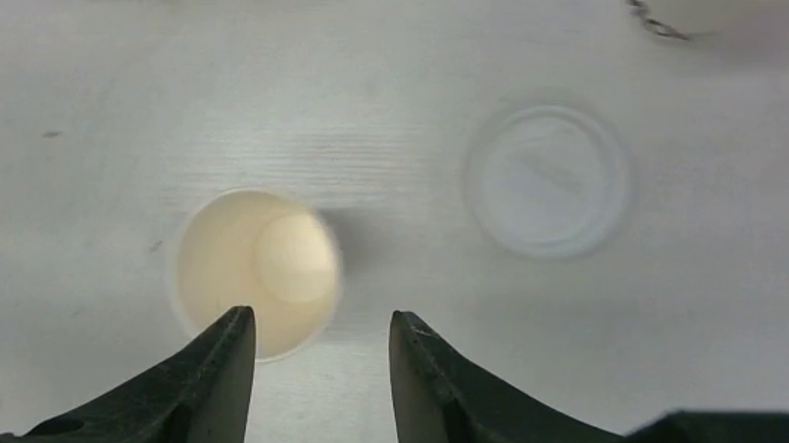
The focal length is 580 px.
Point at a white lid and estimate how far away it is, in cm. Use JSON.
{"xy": [548, 175], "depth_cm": 35.4}
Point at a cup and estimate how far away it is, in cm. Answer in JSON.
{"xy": [253, 249], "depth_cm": 39.9}
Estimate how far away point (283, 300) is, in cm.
39.9
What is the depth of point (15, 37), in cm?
41.8
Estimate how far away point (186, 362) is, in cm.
10.3
